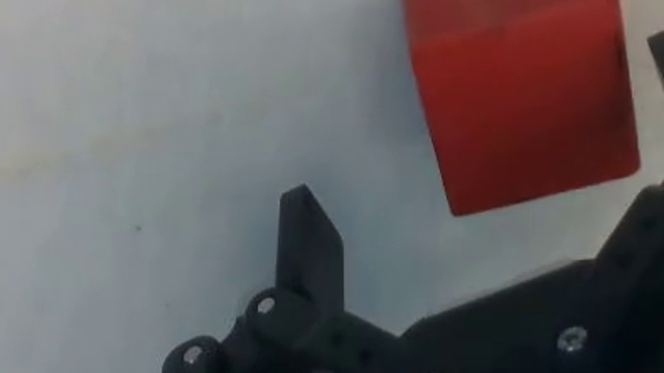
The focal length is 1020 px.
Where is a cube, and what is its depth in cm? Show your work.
Location: (521, 66)
Endpoints: (420, 95), (625, 45)
Size in pixels = sqrt((625 - 420)^2 + (95 - 45)^2) = 211 px
Actual size ≈ 4.8 cm
Distance = focal length * actual size / size in pixels = 1020 * 4.8 / 211 = 23.2 cm
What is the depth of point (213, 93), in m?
0.296
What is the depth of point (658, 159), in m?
0.308
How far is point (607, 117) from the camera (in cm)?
24.7
